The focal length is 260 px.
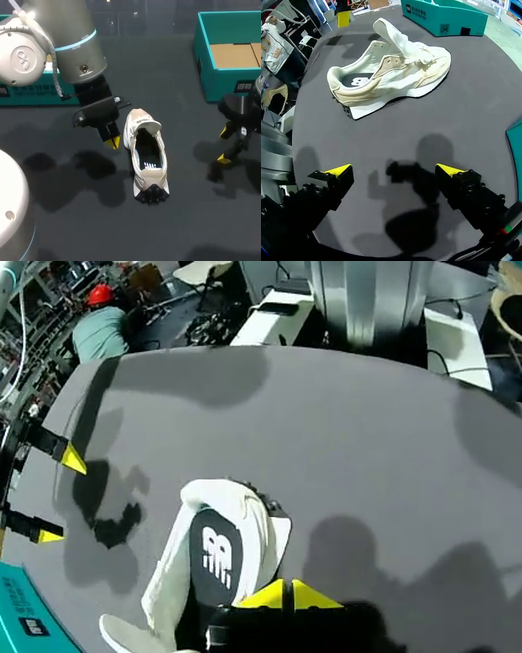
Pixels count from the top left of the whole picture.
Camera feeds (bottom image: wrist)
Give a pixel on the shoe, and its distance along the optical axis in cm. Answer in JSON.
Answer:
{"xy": [206, 564], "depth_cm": 22.6}

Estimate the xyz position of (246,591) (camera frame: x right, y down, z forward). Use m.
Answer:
(-0.014, 0.101, 0.177)

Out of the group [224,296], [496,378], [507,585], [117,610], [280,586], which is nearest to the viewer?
[280,586]

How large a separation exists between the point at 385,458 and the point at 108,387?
60.6 cm

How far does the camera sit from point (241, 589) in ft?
0.593

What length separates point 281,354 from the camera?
400 millimetres

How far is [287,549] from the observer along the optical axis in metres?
0.263

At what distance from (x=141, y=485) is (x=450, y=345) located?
88.3cm

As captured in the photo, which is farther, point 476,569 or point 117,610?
point 117,610

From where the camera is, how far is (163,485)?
0.349 metres

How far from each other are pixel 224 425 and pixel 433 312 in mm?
880

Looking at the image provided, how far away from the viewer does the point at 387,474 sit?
26.7 centimetres

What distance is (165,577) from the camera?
20.1 cm

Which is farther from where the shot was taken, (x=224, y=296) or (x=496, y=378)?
(x=224, y=296)

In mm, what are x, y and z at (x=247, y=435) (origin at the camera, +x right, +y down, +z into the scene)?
(-18, -29, 343)

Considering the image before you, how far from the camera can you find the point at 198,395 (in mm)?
409

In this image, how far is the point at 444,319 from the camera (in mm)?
645

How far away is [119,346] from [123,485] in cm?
152.2
